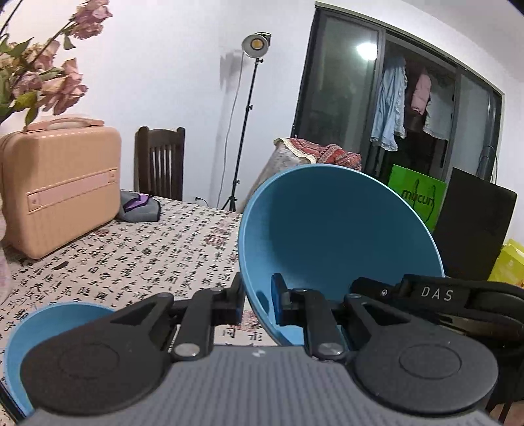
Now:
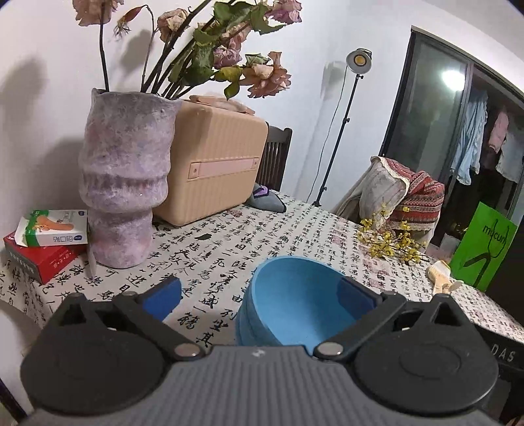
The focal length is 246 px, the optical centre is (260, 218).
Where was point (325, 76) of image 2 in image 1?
[223, 66]
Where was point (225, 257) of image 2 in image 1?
[73, 284]
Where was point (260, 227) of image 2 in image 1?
[124, 243]
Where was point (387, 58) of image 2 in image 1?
[290, 38]
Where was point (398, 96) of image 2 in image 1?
[304, 75]
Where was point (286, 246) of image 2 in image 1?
[146, 260]
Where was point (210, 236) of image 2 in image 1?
[67, 264]
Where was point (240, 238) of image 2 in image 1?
[96, 260]
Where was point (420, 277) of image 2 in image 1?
hidden
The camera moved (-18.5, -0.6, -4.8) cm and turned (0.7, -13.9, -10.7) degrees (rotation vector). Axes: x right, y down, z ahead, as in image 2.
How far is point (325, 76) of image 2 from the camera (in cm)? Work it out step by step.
Match in image 1: (223, 66)
Lens distortion: too large to triangulate
Depth: about 169.0 cm
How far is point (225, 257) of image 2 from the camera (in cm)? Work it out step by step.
Match in image 1: (73, 284)
Lens distortion: too large to triangulate
Depth: about 42.9 cm
